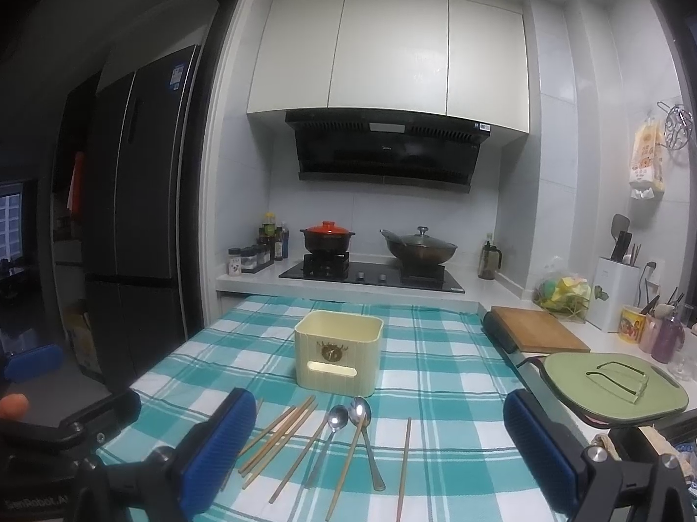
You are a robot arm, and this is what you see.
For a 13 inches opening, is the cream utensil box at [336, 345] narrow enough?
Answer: yes
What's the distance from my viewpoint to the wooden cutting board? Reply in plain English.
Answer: Close to 29.0 inches.
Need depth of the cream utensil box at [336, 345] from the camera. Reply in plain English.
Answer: It's roughly 20.9 inches from the lens.
